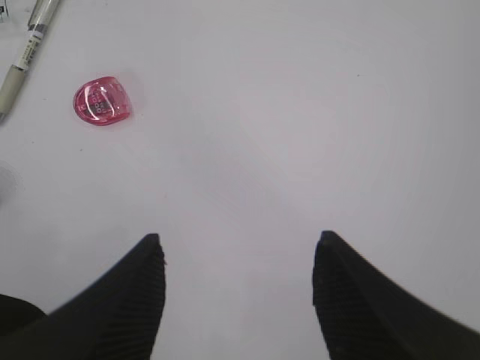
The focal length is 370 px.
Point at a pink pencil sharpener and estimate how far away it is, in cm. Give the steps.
Pixel: (100, 101)
Edge pixels: (75, 111), (126, 94)
Size in pixels = sqrt((126 - 75)^2 + (111 - 94)^2) = 54 px
Real size: about 4.3 cm
Depth = focal length * real size / size in pixels = 370 * 4.3 / 54 = 29.5 cm
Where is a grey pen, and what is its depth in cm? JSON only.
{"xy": [16, 74], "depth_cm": 30.0}
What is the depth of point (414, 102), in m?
0.360
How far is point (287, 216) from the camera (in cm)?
34.5
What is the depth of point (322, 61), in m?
0.348
